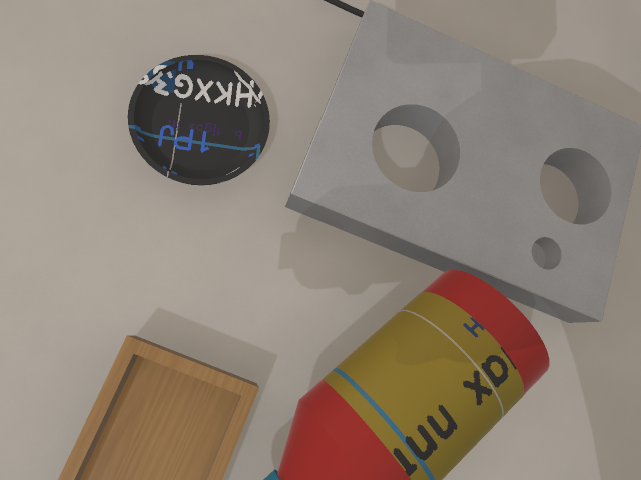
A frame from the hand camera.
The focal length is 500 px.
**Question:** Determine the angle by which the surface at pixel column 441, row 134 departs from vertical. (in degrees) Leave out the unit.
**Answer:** 0

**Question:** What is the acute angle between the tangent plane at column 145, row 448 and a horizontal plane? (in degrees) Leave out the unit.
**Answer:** 0

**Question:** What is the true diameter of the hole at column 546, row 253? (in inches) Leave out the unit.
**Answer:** 0.6

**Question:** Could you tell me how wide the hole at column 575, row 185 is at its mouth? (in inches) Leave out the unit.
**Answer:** 1.5

